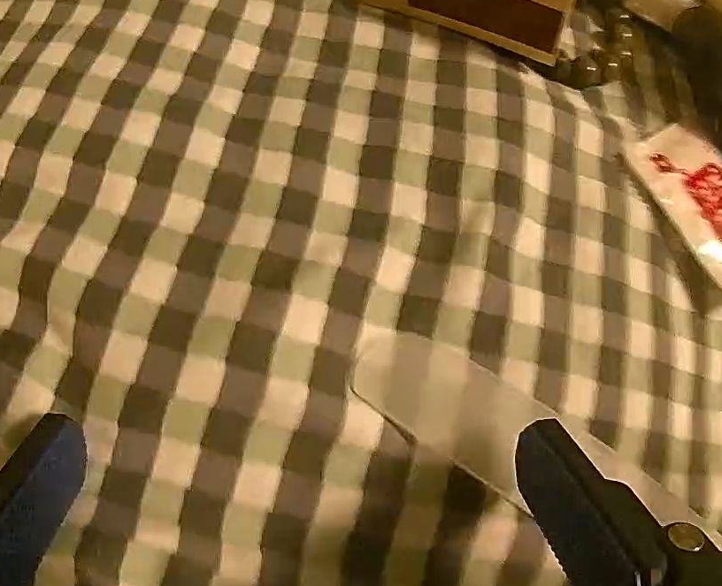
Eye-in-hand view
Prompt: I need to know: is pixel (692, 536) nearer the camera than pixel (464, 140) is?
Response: Yes.

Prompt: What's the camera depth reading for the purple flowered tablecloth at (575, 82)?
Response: There isn't a purple flowered tablecloth in this view.

